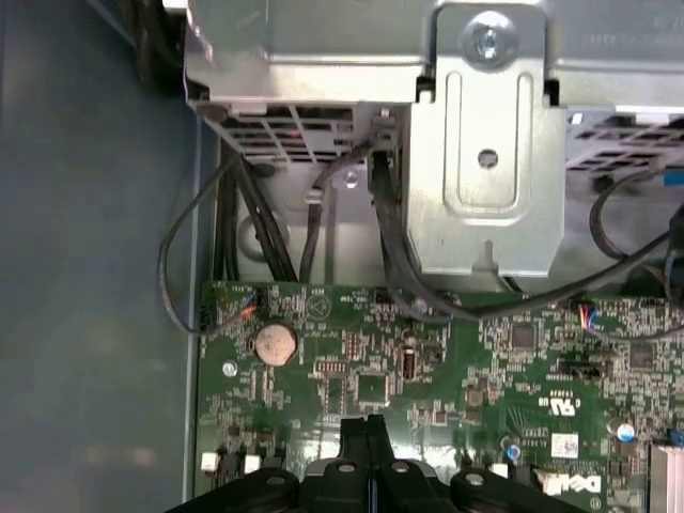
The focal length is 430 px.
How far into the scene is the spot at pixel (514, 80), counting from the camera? roughly 13.0 cm
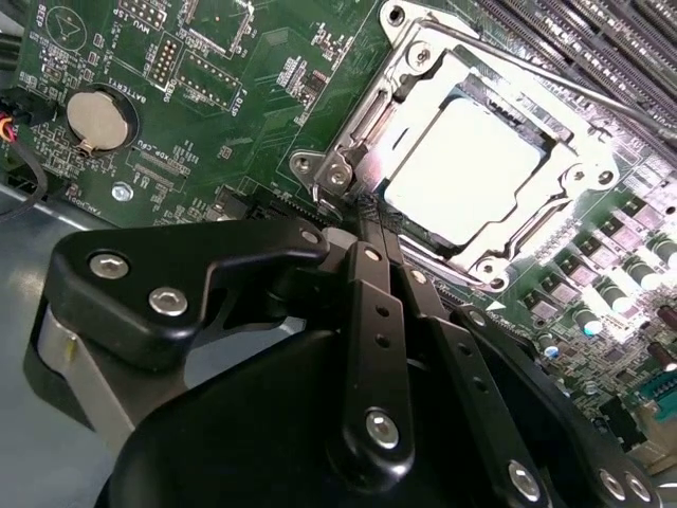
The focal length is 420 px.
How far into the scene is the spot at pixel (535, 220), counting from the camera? roughly 15.5 cm
